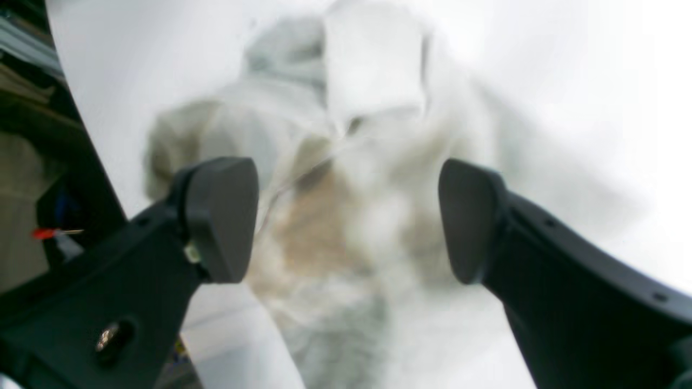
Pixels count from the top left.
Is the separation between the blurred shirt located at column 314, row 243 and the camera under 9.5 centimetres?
Nope.

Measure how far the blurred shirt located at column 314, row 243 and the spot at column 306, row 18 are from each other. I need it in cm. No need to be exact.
Around 19 centimetres.

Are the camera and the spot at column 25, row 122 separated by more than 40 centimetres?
Yep.

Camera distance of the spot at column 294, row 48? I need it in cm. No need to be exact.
Around 25 centimetres.

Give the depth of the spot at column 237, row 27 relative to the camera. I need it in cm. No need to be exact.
Around 27 centimetres.

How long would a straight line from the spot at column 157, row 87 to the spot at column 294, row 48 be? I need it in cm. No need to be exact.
Around 14 centimetres.

